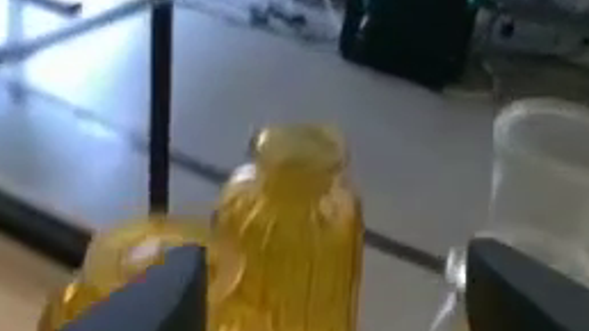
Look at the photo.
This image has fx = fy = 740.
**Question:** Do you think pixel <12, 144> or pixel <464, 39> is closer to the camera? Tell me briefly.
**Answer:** Pixel <12, 144>, I think.

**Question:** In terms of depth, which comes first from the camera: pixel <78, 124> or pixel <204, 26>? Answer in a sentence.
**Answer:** The closer one is pixel <78, 124>.

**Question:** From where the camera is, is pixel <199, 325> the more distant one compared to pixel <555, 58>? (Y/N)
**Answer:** N

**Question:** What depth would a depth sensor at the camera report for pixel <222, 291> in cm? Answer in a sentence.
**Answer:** It's roughly 21 cm from the lens.

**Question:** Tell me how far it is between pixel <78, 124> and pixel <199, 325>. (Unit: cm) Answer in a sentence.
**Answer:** They're about 235 cm apart.

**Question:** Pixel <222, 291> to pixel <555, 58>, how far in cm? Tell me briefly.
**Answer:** Straight line: 342 cm.

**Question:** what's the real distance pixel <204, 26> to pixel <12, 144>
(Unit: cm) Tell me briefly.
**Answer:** Around 124 cm.

